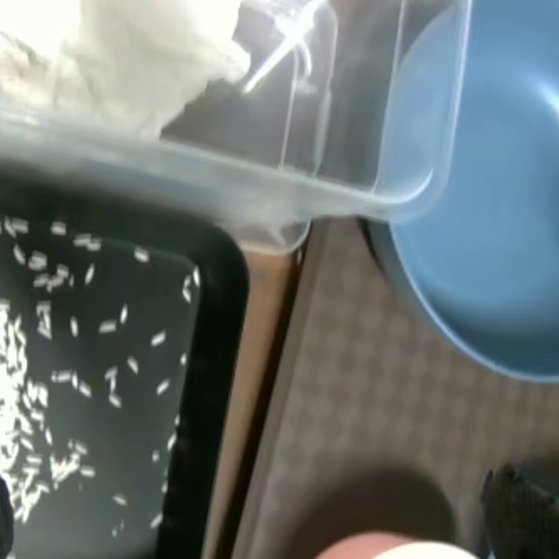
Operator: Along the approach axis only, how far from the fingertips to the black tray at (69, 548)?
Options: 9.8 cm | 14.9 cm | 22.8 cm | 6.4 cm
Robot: 9.8 cm
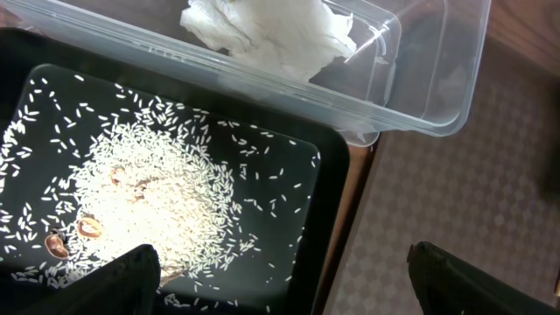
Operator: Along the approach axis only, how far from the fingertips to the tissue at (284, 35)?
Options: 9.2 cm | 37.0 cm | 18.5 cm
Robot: 18.5 cm
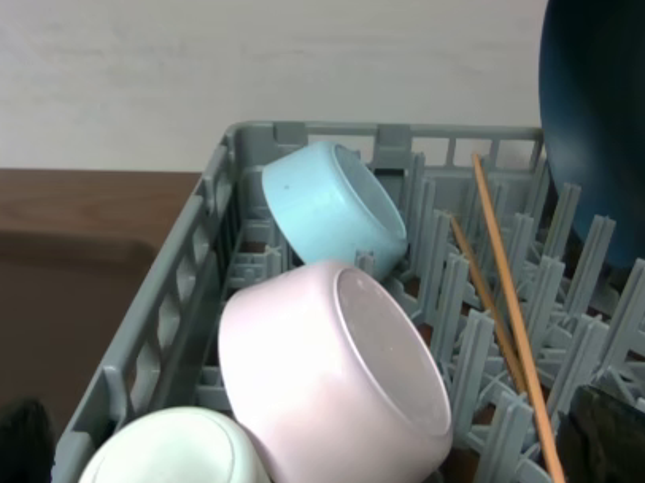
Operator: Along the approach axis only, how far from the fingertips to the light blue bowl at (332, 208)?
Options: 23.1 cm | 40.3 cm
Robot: 23.1 cm
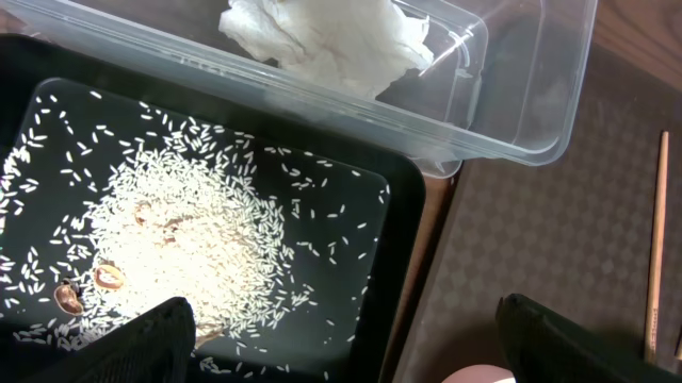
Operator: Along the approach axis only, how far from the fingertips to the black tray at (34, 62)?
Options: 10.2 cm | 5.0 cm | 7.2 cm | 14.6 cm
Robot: 14.6 cm
